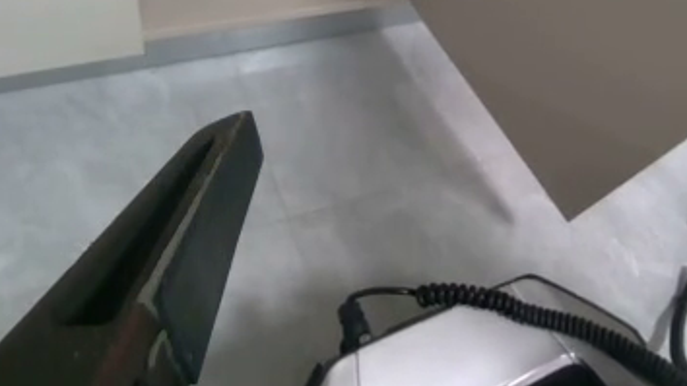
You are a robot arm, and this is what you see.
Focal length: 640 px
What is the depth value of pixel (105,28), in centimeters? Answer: 71.9 cm from the camera.
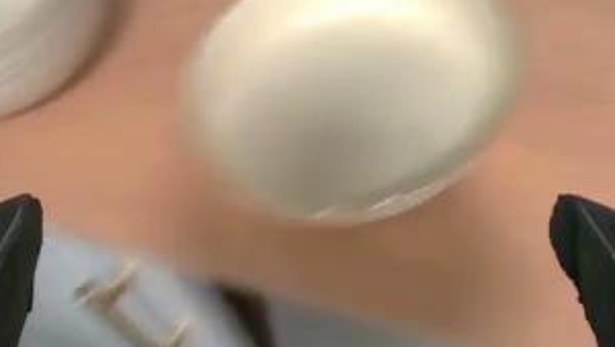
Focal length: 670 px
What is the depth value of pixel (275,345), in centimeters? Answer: 61.8 cm from the camera.
